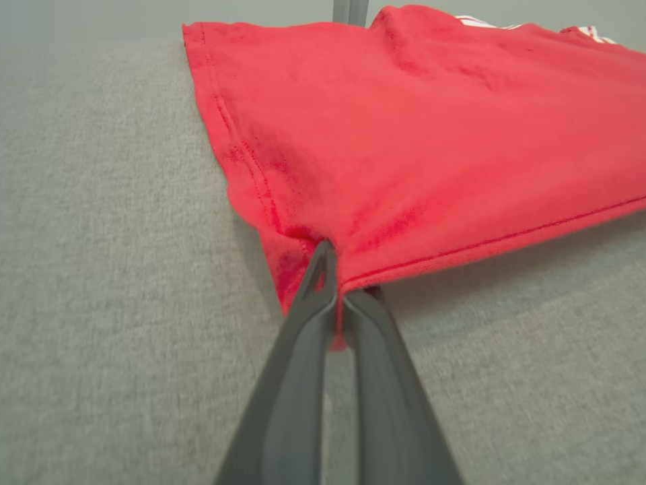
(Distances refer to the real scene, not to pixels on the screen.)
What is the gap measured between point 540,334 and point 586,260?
0.176 feet

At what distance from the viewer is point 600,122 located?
205 millimetres

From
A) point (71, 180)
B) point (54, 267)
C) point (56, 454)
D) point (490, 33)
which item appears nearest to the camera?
point (56, 454)

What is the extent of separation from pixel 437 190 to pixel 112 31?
2.060ft

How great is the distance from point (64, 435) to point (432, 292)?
0.146m

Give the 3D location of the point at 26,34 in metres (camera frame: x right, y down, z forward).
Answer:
(-0.469, -0.329, 0.484)

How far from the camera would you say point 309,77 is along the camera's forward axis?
0.227 m

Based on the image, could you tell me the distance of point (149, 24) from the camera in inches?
20.58

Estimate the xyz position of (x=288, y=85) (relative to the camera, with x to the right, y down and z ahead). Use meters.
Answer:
(-0.023, -0.109, 0.221)

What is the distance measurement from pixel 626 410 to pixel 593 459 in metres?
0.026

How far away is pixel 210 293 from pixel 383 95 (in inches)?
6.59

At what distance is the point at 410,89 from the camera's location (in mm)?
220

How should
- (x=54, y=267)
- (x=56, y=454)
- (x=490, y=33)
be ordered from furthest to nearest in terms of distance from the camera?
(x=490, y=33) > (x=54, y=267) > (x=56, y=454)

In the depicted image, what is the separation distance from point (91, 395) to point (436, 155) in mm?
186

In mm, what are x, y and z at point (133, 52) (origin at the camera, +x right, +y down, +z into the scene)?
(-155, -156, 259)

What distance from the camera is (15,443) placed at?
0.106 metres

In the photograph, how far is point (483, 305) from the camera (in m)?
0.141

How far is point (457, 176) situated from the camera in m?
0.165

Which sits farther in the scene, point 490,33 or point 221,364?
point 490,33

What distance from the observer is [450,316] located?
0.454ft

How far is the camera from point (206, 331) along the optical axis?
12.9cm

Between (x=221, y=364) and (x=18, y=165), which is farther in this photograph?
(x=18, y=165)

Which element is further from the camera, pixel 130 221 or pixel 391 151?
pixel 391 151
